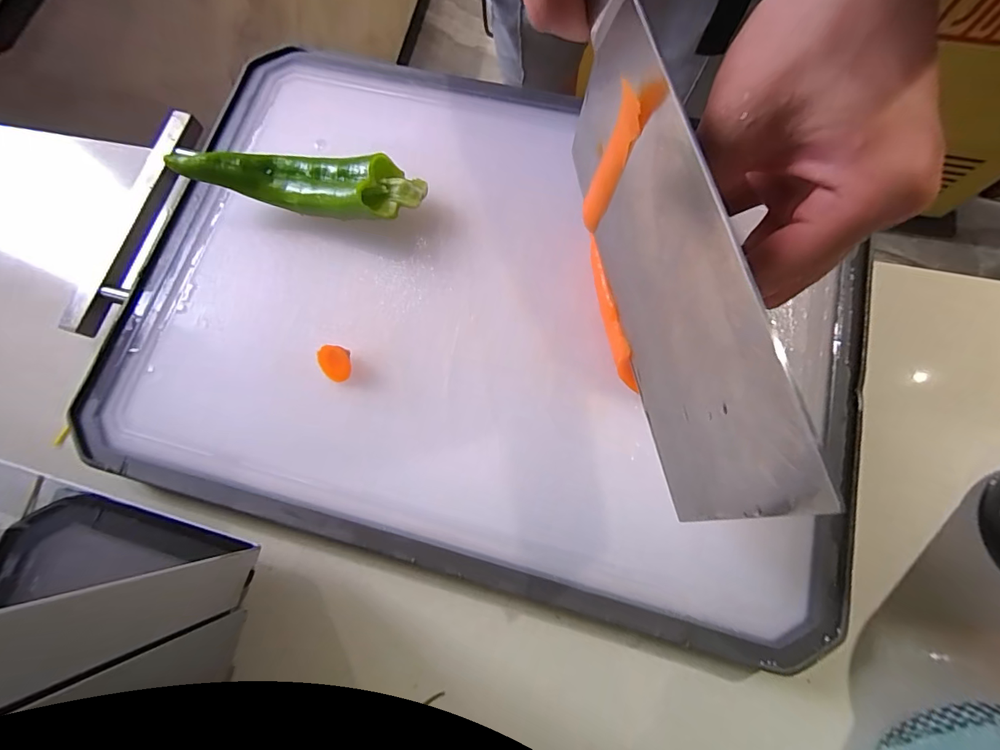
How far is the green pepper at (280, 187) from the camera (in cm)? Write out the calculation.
Edge pixels: (196, 181), (424, 181)
True size ≈ 12.2 cm
Size in pixels = 424 − 196 = 228 px
Focal length ≈ 430 px
Distance from the camera = focal length × true size ÷ size in pixels = 430 × 12.2 ÷ 228 = 23.0 cm
